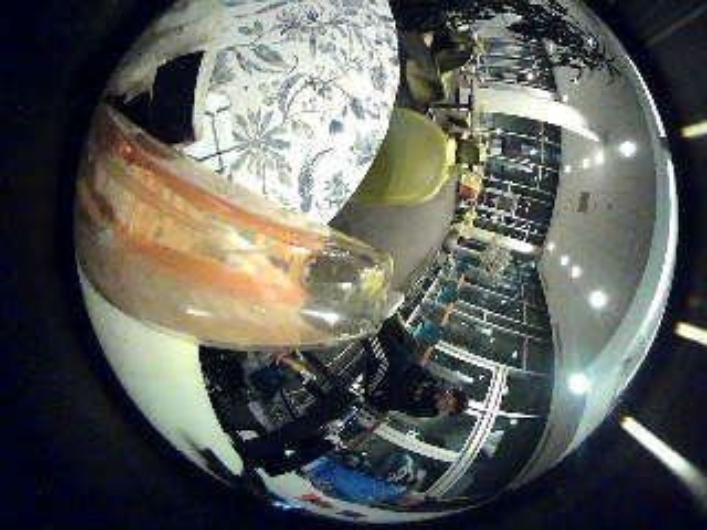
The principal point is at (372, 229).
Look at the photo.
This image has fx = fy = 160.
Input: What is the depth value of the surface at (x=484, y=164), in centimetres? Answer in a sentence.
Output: The surface at (x=484, y=164) lies at roughly 487.3 cm from the camera.
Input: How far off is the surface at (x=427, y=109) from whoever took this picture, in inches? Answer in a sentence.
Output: In this image, the depth of the surface at (x=427, y=109) is roughly 91.7 in.
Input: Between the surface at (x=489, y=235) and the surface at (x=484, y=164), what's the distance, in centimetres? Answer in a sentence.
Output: The surface at (x=484, y=164) lies at a distance from the surface at (x=489, y=235) of about 238.9 cm.
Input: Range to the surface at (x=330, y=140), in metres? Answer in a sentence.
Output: The z-distance from the camera to the surface at (x=330, y=140) is 0.289 m.
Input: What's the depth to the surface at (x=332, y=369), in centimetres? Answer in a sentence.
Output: Seen from the camera, the surface at (x=332, y=369) lies at a depth of 186.7 cm.
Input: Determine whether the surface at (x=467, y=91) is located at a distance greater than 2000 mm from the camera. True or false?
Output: true
